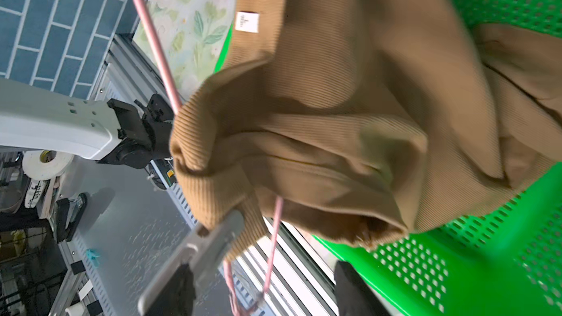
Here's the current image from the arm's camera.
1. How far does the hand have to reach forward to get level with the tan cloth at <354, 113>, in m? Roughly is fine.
about 0.09 meters
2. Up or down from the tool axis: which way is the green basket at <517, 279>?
down
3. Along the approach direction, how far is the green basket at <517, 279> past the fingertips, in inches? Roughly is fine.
about 4 inches
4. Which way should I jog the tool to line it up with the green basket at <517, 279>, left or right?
right
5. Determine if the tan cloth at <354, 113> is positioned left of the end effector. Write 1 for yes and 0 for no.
0
